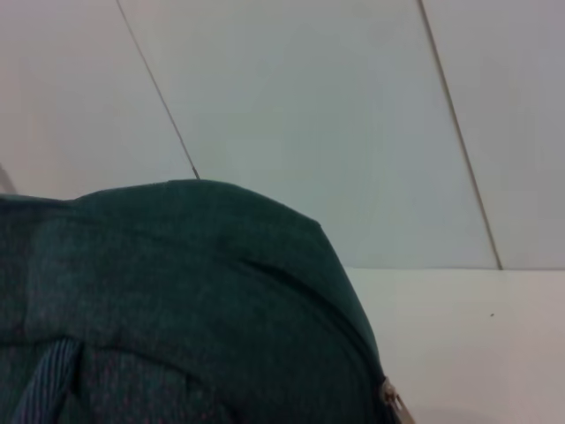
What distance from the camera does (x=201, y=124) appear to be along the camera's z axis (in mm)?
624

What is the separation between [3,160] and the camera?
3.647ft

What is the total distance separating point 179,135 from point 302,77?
22.7cm

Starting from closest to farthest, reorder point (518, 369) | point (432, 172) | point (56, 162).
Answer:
1. point (518, 369)
2. point (432, 172)
3. point (56, 162)

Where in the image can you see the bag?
(177, 299)

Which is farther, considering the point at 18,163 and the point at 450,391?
the point at 18,163

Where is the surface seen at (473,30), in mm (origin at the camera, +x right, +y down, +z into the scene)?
(129, -128, 378)

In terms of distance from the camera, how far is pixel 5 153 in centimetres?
108.3

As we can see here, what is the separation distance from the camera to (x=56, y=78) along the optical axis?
31.29 inches

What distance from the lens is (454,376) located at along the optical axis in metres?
0.389

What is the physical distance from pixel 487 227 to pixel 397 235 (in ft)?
0.298

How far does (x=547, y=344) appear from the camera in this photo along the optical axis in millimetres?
372

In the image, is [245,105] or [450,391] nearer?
[450,391]

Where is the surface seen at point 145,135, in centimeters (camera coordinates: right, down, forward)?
(-19.1, -10.4, 71.3)

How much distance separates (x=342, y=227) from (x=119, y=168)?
40.2 cm

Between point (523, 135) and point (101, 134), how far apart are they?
1.969 ft

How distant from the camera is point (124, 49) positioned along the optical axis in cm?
65.2

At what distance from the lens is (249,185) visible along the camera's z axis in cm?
62.4
